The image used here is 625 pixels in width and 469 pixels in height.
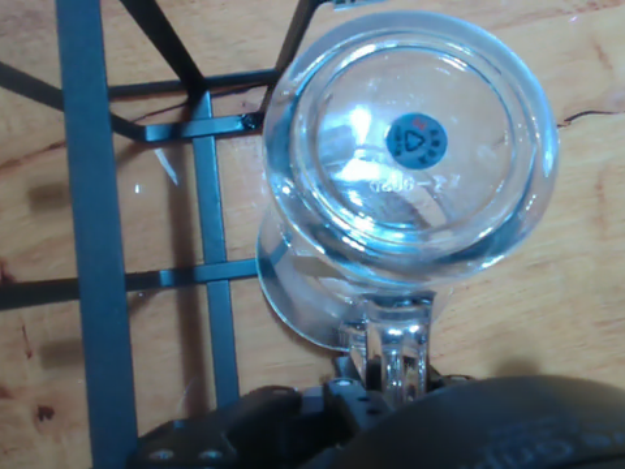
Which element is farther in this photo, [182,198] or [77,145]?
[182,198]

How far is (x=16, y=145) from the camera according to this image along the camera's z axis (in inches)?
12.42

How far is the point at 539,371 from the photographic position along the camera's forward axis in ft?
1.002

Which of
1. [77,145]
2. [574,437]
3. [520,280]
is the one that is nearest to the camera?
[574,437]

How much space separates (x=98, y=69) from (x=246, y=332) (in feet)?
0.612

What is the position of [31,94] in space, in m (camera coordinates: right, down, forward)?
(-0.108, -0.054, 0.223)

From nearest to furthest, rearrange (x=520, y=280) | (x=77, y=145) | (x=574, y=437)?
(x=574, y=437) < (x=77, y=145) < (x=520, y=280)

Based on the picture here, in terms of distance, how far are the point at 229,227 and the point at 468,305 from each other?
0.427 feet

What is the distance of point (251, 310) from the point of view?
12.11 inches

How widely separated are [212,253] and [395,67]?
0.182 m

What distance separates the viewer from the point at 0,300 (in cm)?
18.8

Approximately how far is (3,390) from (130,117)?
16.1 cm

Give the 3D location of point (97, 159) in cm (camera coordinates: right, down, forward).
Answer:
(-5.4, -1.9, 14.5)

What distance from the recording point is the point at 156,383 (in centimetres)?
30.5

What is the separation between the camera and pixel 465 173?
14.7 cm

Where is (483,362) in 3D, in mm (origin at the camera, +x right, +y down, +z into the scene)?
(87, 65, 306)

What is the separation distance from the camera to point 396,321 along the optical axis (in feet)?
0.493

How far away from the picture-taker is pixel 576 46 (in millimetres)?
317

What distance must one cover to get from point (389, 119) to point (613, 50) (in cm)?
22.7

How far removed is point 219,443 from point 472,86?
102mm

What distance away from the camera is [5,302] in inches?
7.50

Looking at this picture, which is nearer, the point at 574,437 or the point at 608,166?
the point at 574,437
